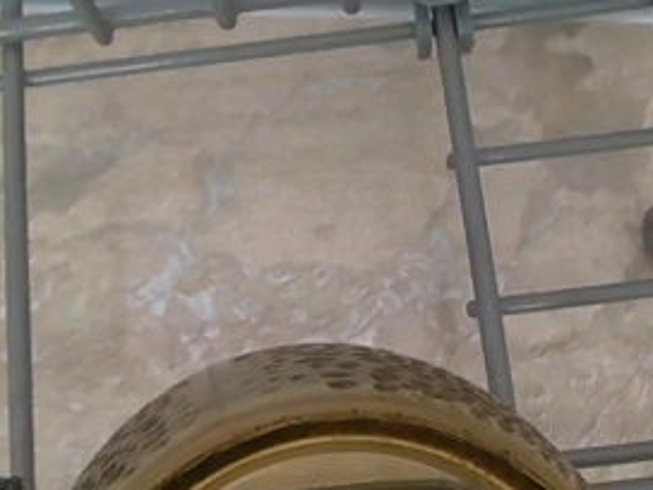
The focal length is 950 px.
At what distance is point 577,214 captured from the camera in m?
0.219

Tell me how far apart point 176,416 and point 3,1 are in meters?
0.158

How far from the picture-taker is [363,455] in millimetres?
83

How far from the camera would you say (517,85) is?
0.743 feet

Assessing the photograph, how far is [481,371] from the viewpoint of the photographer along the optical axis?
0.211 m

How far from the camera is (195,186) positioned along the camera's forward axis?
0.223 meters

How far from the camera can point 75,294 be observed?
219mm

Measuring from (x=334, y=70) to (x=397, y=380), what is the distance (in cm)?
15.1

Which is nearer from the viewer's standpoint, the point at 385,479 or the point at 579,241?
the point at 385,479

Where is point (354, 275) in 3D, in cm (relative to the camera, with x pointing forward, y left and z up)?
(21.6, -0.6, -0.7)

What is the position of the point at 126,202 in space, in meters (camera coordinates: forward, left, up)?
(0.223, 0.047, 0.010)

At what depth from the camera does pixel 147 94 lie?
0.230 meters

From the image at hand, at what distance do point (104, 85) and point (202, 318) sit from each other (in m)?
0.064

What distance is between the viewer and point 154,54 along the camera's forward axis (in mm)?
228

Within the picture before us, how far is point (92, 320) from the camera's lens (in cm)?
21.7

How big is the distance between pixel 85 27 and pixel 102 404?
0.276 feet

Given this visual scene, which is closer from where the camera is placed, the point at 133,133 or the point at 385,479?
the point at 385,479

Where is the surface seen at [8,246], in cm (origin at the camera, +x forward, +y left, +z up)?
(22.2, 7.5, 0.0)

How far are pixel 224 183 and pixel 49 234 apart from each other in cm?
4.3

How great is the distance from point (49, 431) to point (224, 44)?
0.100 m
